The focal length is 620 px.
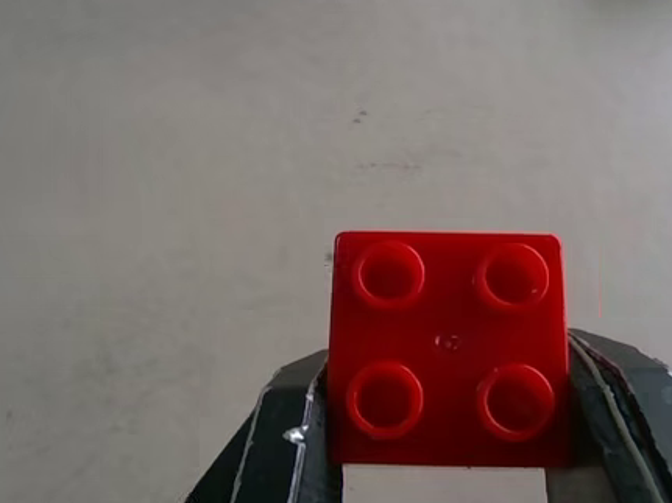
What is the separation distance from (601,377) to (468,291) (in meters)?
0.020

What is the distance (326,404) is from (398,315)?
0.015 m

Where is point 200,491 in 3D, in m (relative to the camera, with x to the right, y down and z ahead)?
(-0.015, 0.026, 0.066)

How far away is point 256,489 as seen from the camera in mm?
64

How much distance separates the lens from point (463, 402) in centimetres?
7.7

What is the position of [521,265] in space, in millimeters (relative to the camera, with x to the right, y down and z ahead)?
(25, 2, 82)

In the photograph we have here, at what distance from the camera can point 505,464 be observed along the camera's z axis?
0.246ft

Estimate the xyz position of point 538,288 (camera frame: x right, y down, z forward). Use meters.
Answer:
(0.027, 0.005, 0.080)

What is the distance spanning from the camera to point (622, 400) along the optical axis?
0.068 meters

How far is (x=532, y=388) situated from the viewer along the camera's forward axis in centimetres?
7.5

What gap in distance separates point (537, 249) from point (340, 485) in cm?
4.4

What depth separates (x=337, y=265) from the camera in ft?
0.283

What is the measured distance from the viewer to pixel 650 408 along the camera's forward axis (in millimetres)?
65

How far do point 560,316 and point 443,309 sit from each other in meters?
0.016

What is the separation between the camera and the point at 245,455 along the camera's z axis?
69 millimetres

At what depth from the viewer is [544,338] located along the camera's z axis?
0.258ft
